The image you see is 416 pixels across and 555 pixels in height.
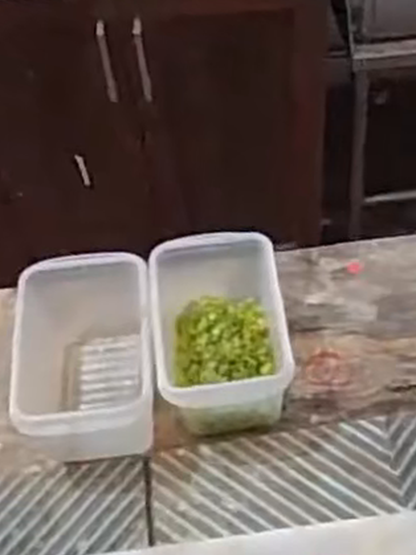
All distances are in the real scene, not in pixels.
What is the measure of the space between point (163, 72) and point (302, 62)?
22.5cm

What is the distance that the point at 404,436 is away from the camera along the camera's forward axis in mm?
707

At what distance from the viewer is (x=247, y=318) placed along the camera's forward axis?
0.78 meters

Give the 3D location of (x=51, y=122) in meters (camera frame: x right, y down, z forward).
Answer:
(-0.259, -0.260, 1.504)

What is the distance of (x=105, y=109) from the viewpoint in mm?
1462

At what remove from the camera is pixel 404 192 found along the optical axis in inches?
76.83

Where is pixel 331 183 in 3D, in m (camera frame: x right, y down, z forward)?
(0.246, -0.186, 1.688)

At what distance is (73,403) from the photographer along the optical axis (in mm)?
768

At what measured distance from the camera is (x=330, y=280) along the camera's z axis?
818mm

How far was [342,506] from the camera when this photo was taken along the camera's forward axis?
671 millimetres

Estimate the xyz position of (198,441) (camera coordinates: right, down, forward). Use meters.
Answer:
(-0.007, 0.139, 0.732)

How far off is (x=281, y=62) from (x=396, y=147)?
605mm

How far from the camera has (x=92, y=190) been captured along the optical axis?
157.7 cm

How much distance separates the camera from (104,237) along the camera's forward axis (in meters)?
1.62

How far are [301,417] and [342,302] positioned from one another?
0.421 feet
